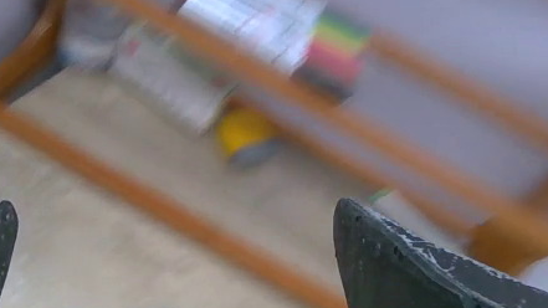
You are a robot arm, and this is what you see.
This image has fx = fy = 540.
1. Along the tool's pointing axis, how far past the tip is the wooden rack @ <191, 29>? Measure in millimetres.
217
